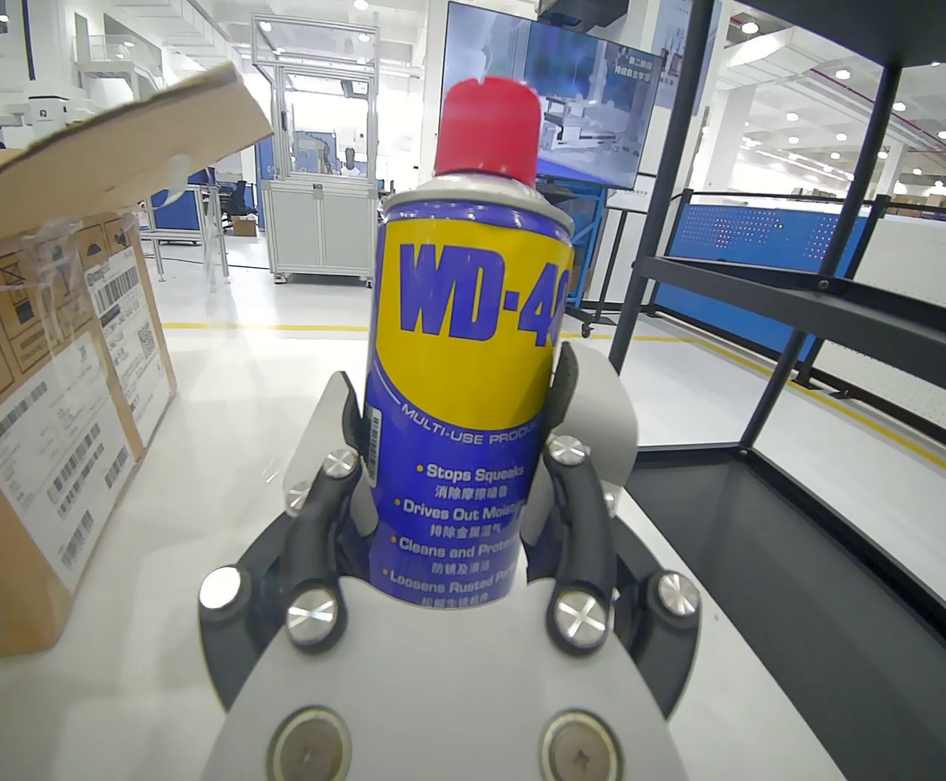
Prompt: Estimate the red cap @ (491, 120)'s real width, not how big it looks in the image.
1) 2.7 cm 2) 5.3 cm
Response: 1) 2.7 cm

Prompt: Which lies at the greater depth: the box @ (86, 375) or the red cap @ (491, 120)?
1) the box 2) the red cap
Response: 1) the box

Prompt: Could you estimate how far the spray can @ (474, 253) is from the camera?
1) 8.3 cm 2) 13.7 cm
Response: 1) 8.3 cm

